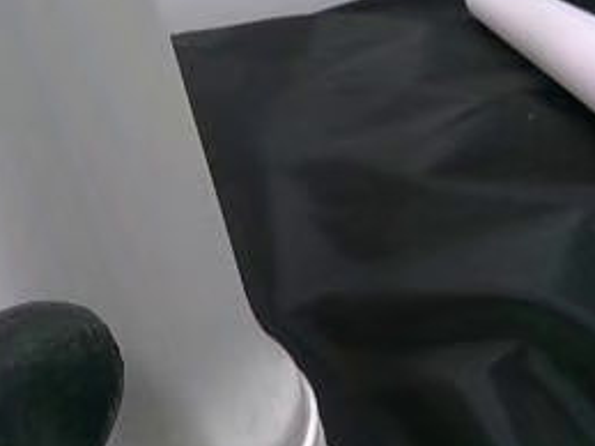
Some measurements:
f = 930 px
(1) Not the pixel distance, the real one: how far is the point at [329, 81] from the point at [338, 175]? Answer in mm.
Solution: 114 millimetres
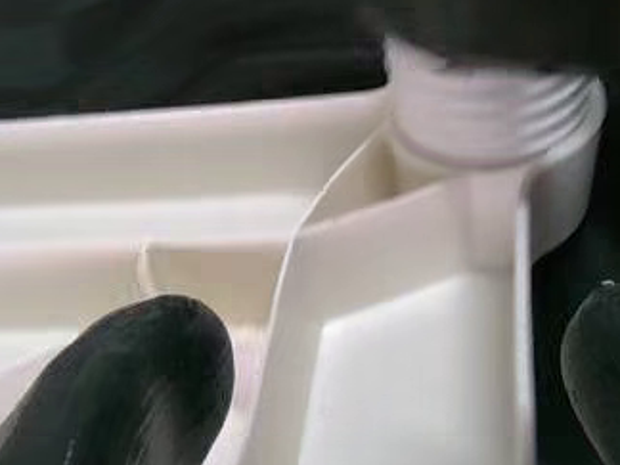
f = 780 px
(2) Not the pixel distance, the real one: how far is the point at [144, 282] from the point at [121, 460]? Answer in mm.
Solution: 142 millimetres
